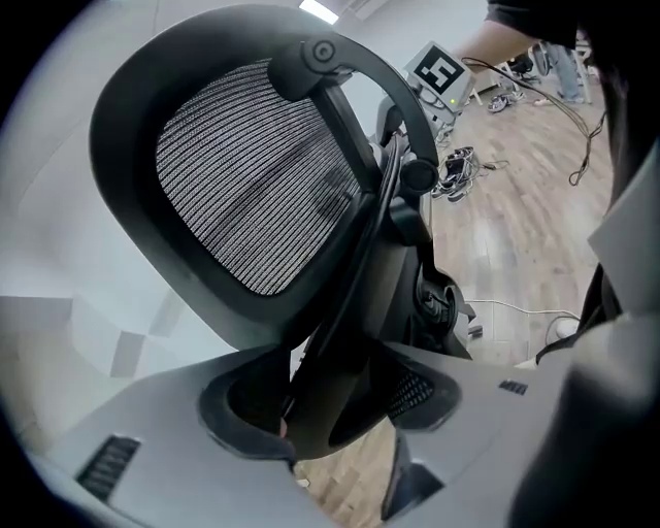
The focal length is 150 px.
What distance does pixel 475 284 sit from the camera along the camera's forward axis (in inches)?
31.35

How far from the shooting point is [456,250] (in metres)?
1.008

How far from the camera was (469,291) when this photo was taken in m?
0.810

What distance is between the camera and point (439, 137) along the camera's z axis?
1.840 meters

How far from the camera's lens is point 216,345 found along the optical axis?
3.698ft

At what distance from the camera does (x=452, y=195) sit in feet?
3.988

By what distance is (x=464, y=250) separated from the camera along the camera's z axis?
3.130ft
